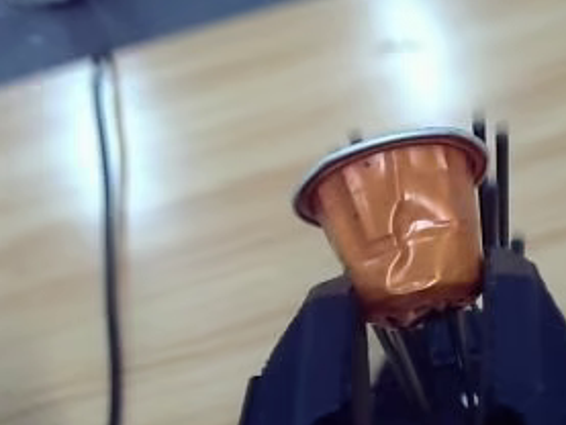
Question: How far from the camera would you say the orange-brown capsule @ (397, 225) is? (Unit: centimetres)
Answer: 11.2 centimetres

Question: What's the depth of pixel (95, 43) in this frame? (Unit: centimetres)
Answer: 187.3 centimetres

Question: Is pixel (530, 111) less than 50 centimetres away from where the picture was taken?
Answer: Yes

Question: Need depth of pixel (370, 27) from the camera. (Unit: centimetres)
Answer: 49.1 centimetres

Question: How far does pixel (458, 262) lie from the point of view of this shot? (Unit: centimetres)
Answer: 10.6 centimetres

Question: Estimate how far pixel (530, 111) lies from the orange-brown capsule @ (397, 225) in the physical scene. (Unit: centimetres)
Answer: 33.6 centimetres

